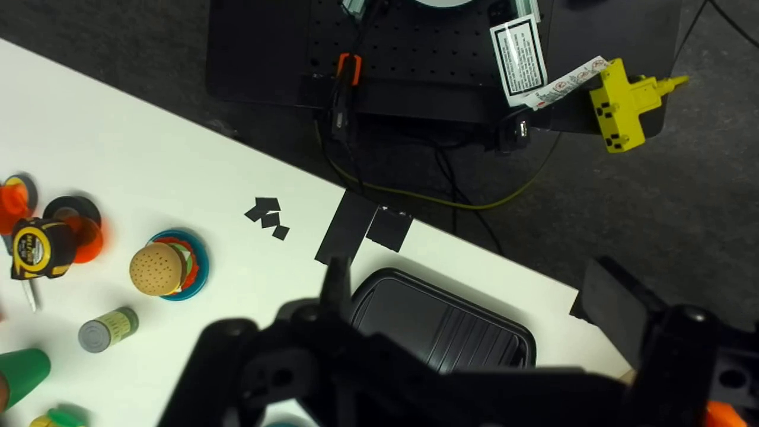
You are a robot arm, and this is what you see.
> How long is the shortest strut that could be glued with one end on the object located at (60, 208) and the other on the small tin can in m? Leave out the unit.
0.119
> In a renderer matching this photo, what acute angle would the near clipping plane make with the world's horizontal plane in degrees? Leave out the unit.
5
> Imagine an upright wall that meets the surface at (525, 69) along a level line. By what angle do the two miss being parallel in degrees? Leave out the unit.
75
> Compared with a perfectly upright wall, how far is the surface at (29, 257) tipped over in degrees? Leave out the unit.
82
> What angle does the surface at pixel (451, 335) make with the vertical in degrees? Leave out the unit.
88
